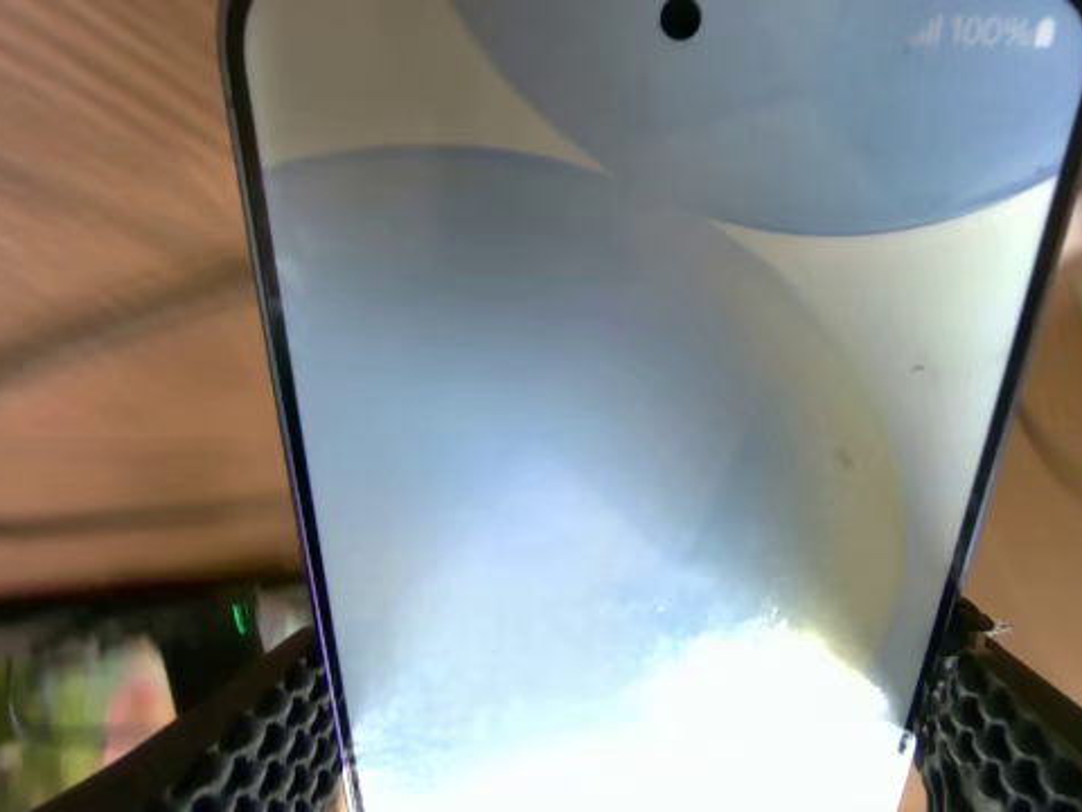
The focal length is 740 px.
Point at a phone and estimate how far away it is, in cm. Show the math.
Position in the image: (645, 452)
Edge pixels: (280, 406), (1010, 406)
Apparent size = 1010 - 280 = 730 px
Physical size ≈ 7.5 cm
Distance from the camera = focal length × physical size / apparent size = 740 × 7.5 / 730 = 7.6 cm
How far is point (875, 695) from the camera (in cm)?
9.1
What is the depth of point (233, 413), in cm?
28.4
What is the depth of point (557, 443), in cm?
7.7
